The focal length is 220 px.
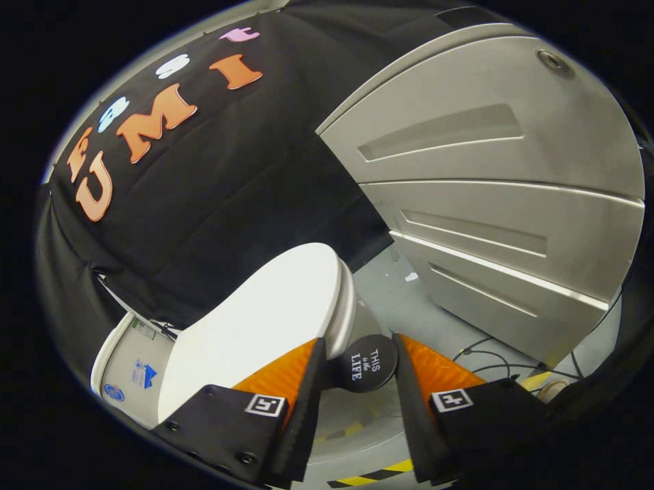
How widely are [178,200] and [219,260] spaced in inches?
12.53

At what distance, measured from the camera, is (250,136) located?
2.136ft

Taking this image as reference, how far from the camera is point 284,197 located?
0.797 m

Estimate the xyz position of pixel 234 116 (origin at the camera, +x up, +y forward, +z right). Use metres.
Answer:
(0.504, 0.595, -0.334)

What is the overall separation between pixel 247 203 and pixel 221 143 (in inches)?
10.71

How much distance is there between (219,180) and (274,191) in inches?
8.39

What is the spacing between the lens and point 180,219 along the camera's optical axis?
69.4 centimetres

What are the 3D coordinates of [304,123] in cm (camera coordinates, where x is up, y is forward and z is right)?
(49.5, 68.4, -9.4)

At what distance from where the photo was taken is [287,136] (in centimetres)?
69.2

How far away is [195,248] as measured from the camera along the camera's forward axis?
762 mm

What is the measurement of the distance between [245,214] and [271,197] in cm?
11.6

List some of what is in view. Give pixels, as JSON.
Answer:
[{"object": "round black bin lid", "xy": [365, 365]}, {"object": "white toilet lid", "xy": [261, 313]}, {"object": "grey cabinet", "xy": [493, 197]}]

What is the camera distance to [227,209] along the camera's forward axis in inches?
29.34

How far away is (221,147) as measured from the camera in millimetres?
636

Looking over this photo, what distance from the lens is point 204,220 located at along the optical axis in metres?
0.731
